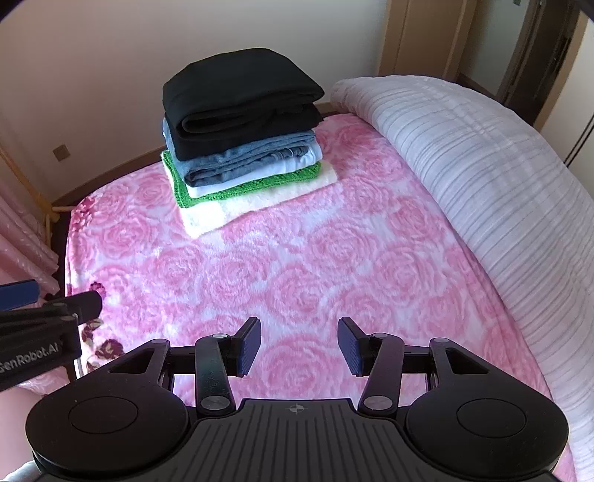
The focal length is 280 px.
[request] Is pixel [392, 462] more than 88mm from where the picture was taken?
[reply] No
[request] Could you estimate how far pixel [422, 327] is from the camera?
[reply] 468mm
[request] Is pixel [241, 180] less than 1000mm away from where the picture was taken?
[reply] Yes
